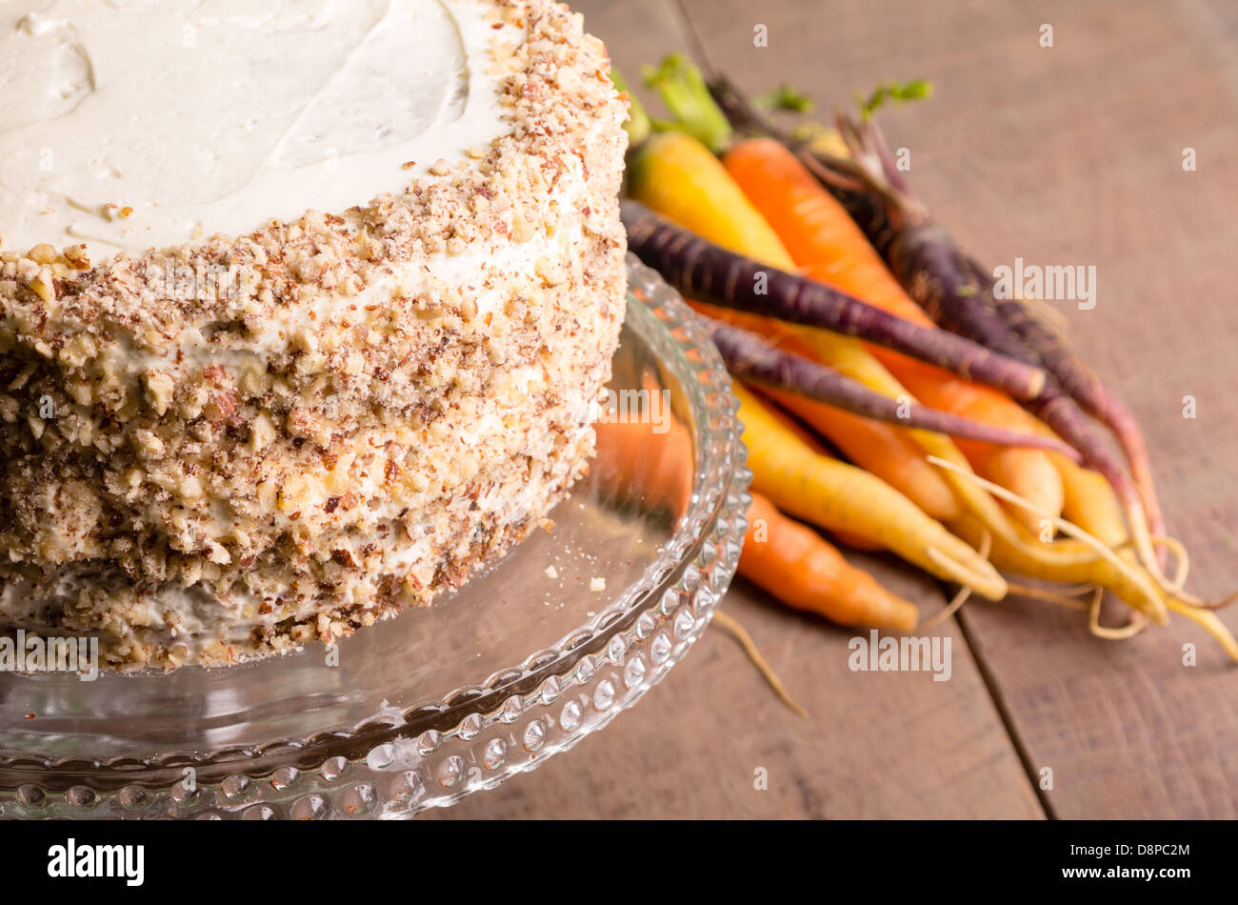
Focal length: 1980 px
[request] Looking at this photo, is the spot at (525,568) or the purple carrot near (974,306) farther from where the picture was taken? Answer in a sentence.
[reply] The more distant is the purple carrot near (974,306).
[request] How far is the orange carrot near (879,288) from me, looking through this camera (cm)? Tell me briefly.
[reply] 54.5 cm.
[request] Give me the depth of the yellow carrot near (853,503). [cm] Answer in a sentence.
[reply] Its depth is about 50.0 cm.
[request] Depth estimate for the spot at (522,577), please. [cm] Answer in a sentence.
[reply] It's roughly 42.5 cm from the lens.
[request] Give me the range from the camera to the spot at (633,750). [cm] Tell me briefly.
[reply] Depth: 46.8 cm.
